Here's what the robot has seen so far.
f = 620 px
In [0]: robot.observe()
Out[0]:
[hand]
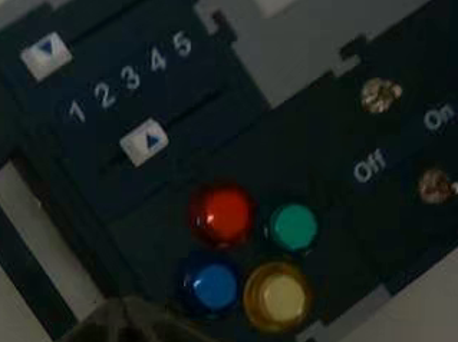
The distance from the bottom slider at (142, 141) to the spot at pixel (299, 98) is 86 mm.
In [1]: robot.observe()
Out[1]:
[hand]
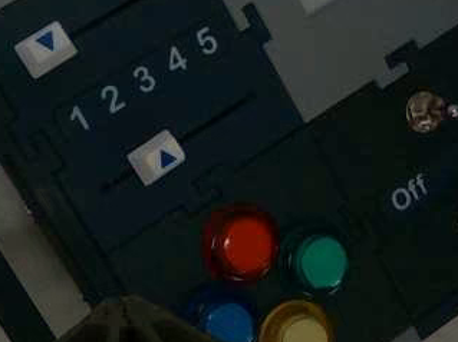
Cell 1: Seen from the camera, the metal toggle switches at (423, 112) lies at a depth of 292 mm.
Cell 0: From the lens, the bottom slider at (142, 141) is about 271 mm away.
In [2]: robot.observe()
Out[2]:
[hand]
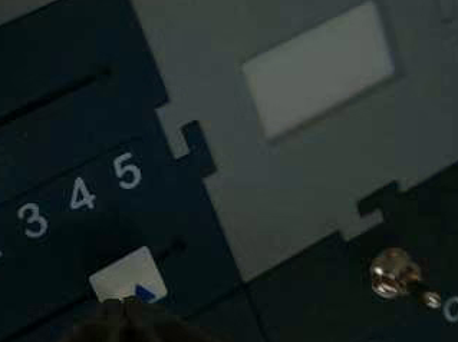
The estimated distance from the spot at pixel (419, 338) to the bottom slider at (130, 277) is 114 mm.
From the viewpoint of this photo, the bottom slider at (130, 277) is 174 mm away.
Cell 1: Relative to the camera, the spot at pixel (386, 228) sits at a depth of 284 mm.
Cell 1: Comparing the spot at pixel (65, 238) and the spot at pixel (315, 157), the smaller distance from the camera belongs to the spot at pixel (65, 238).
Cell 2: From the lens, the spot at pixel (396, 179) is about 221 mm away.
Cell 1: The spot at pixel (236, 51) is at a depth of 259 mm.
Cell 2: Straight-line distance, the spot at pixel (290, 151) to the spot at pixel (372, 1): 52 mm.
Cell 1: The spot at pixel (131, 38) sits 241 mm from the camera.
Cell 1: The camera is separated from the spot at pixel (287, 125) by 267 mm.
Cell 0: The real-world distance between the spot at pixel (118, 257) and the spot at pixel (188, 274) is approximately 33 mm.
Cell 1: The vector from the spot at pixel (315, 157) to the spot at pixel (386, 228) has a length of 45 mm.
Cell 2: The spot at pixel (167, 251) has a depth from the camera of 184 mm.
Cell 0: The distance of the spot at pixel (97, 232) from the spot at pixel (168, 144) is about 52 mm.
